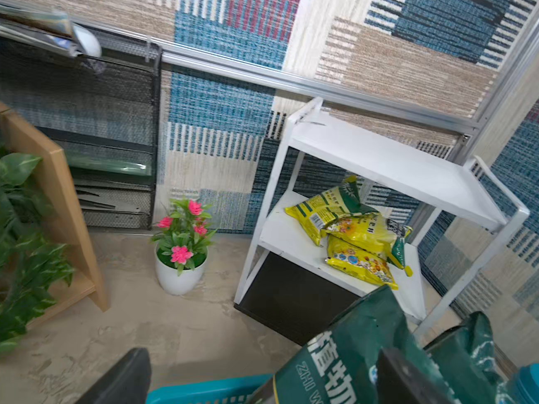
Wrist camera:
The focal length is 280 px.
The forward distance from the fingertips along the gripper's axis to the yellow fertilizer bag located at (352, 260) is 29.3 cm.
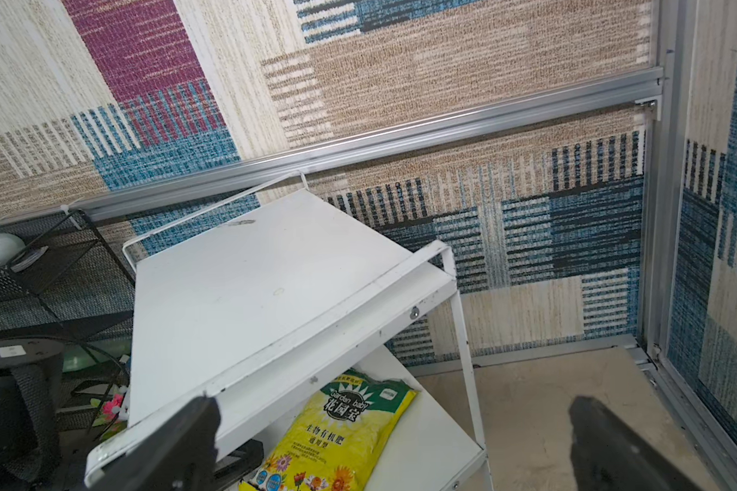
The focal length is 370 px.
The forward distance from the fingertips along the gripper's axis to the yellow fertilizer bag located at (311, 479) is 12.8 cm.
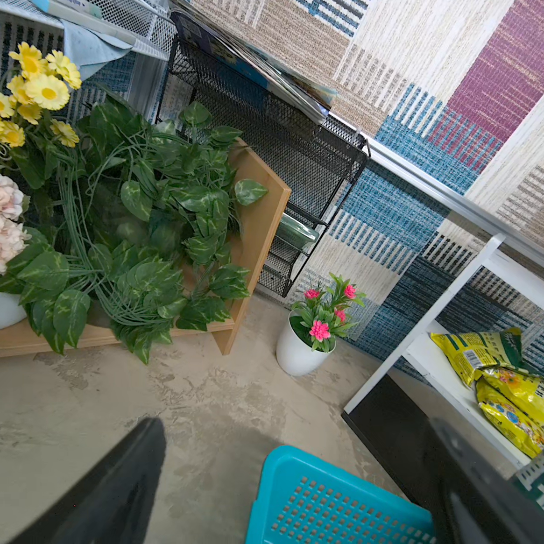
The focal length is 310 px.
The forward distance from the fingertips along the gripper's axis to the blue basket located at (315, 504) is 12.6 cm.
